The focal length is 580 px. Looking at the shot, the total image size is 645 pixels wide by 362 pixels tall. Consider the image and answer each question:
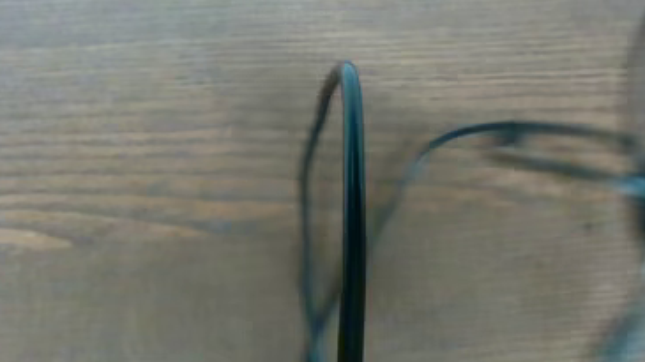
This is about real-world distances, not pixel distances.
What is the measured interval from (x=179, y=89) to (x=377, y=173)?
0.14m

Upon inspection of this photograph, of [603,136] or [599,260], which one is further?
[603,136]

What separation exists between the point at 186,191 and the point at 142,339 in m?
0.09

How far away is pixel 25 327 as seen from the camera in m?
0.30

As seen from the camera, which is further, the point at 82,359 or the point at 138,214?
the point at 138,214

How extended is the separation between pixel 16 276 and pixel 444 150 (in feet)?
0.82

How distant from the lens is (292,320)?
29.8 cm

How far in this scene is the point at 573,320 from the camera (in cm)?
29.3

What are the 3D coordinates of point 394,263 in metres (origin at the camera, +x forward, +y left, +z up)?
(0.310, -0.040, -0.045)

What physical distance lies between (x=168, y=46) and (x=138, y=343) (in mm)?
192

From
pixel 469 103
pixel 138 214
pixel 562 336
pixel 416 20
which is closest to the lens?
pixel 562 336

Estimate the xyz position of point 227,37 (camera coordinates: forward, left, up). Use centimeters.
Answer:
(38.4, 6.2, 9.3)

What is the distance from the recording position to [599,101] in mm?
356

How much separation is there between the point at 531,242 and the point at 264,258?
148 millimetres

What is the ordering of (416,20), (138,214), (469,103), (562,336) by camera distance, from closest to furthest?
1. (562,336)
2. (138,214)
3. (469,103)
4. (416,20)

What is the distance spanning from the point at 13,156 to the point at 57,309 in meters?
0.10

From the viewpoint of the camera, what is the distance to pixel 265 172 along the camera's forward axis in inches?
13.30

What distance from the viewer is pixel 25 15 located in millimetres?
397

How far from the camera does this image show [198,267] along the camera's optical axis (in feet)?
1.02

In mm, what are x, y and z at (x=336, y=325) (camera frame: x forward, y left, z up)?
(294, -8, -75)

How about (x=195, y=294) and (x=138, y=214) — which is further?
(x=138, y=214)

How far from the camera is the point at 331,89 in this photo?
364 millimetres

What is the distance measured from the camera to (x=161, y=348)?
11.52 inches
